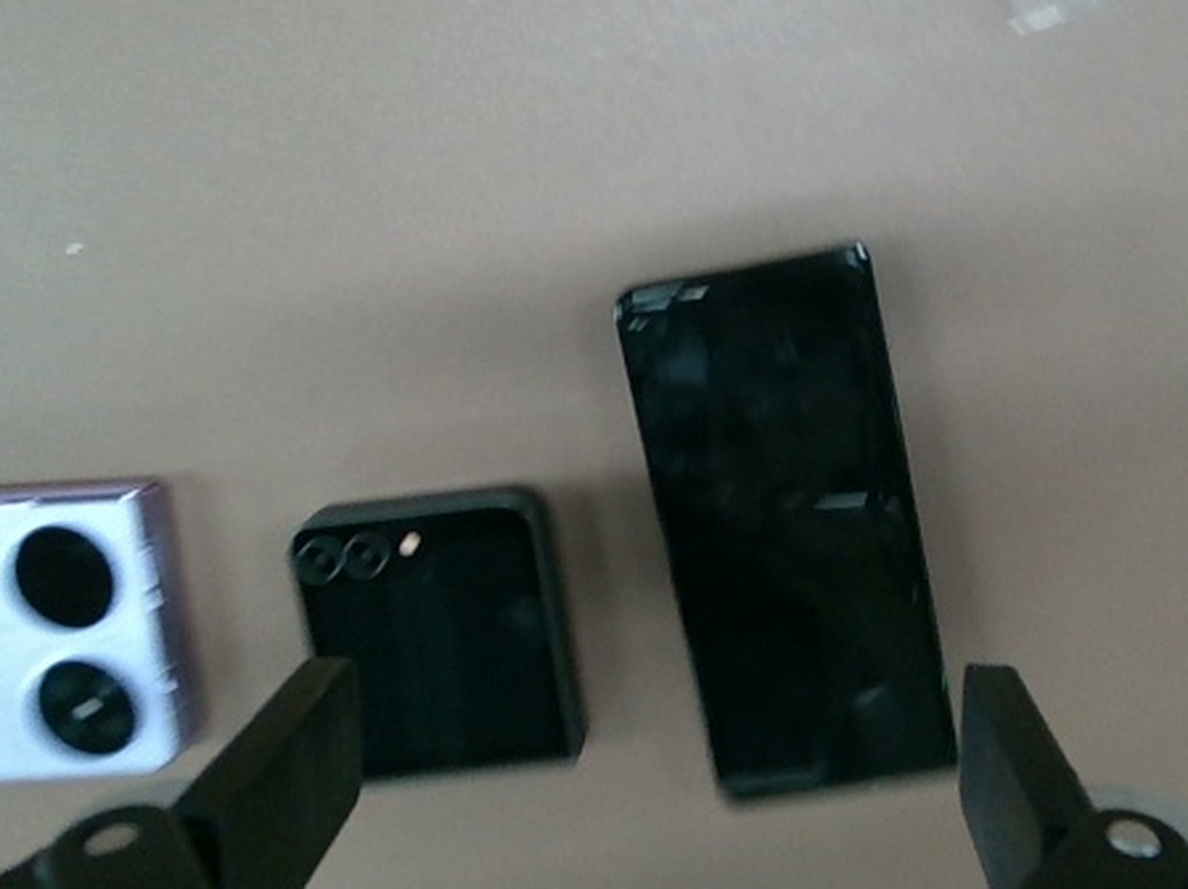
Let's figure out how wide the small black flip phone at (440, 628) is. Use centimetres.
It's about 7.2 centimetres across.
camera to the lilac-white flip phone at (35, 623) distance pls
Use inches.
Approximately 11.5 inches.
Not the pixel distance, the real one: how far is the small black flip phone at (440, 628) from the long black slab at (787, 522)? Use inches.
Best guess: 4.1 inches.
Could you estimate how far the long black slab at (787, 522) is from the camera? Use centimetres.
I'd say 27.8 centimetres.
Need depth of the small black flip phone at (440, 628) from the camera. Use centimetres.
Estimated at 29.1 centimetres.
